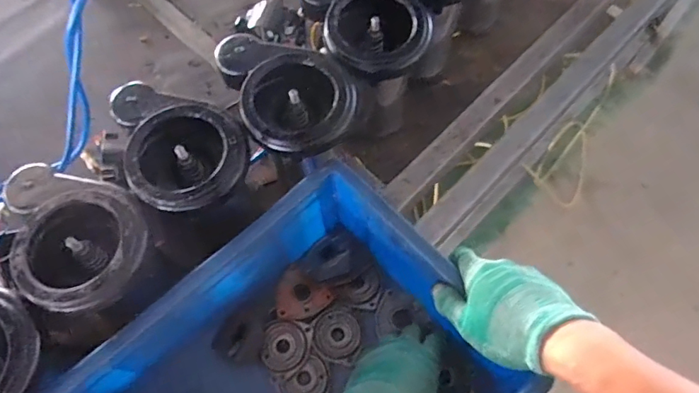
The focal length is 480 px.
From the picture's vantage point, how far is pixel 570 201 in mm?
1444

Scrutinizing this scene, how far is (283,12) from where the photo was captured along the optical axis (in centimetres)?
67.4

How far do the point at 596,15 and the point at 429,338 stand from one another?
0.541 meters

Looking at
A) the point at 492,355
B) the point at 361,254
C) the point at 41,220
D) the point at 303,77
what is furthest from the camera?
the point at 361,254

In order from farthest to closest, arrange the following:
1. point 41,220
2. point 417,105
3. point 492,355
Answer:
1. point 417,105
2. point 41,220
3. point 492,355

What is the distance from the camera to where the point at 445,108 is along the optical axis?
76.8 cm

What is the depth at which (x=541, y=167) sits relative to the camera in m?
1.375

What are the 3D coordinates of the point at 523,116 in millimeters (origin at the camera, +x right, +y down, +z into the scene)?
(248, -114, 679)

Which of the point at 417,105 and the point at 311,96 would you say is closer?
the point at 311,96

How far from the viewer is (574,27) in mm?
706

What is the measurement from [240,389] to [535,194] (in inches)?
46.12

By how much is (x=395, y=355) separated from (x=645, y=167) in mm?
1731

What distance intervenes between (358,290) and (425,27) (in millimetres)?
313

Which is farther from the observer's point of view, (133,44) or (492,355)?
(133,44)

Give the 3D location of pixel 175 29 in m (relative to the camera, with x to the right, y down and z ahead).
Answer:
(-0.276, -0.265, 0.757)

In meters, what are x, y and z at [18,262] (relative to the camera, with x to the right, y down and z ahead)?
(-0.294, 0.059, 0.424)

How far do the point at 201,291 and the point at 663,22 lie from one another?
1.564 m

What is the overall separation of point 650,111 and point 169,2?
172.3 cm

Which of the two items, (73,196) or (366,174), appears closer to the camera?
(73,196)

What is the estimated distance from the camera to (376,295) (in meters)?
0.574

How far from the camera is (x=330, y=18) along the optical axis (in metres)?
0.527

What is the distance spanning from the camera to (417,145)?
2.385 feet

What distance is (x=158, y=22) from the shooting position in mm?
765
